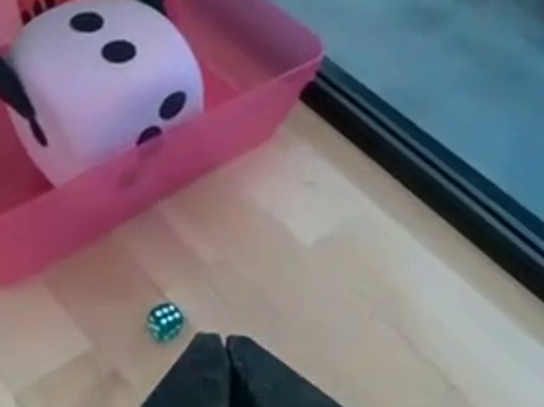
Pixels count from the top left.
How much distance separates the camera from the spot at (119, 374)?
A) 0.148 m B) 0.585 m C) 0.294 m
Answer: C) 0.294 m
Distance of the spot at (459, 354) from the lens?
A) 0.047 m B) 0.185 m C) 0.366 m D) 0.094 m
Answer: C) 0.366 m
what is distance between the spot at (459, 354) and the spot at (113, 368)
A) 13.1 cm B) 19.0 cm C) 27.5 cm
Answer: B) 19.0 cm
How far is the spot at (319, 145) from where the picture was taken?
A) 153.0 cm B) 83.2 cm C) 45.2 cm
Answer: C) 45.2 cm
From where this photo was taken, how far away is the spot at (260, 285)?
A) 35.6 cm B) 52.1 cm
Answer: A) 35.6 cm
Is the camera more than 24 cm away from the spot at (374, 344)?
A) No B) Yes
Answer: B) Yes
